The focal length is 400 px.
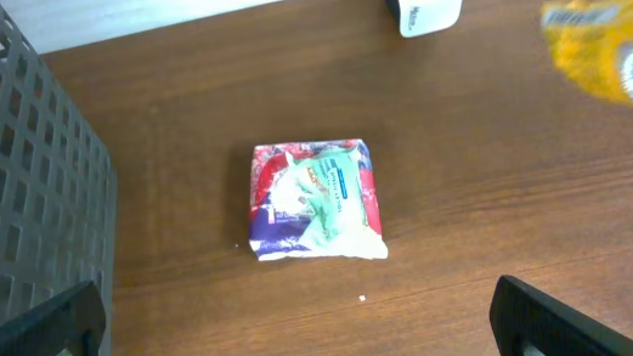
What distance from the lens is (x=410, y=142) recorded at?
49.8 centimetres

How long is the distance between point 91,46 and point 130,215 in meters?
0.32

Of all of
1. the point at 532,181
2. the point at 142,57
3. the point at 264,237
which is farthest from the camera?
the point at 142,57

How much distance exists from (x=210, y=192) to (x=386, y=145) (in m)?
0.23

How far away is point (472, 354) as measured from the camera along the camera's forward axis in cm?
39.1

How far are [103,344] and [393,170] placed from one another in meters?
0.36

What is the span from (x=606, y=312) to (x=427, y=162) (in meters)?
0.23

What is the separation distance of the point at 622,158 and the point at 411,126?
0.797 ft

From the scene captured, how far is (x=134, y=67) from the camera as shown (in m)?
0.59

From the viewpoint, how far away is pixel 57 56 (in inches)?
24.01

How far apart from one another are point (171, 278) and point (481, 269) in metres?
0.34

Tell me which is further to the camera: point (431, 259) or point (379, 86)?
point (379, 86)

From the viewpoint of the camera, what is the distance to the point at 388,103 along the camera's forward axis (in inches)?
20.67

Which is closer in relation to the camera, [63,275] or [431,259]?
[63,275]

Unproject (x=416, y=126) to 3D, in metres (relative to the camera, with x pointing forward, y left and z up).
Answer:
(0.507, -0.126, 0.065)

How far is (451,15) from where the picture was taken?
1.820ft

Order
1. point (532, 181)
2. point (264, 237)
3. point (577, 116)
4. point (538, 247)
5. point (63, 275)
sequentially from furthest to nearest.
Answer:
point (577, 116)
point (532, 181)
point (538, 247)
point (264, 237)
point (63, 275)

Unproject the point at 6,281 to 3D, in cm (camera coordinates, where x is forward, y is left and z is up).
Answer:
(25.6, 20.8, -6.9)

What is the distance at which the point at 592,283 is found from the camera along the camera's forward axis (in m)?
0.41

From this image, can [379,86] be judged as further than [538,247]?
Yes

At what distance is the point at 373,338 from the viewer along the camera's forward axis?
0.40m

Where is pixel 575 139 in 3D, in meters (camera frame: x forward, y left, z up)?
(0.485, -0.312, 0.047)

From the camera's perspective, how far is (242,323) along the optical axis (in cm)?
41.6
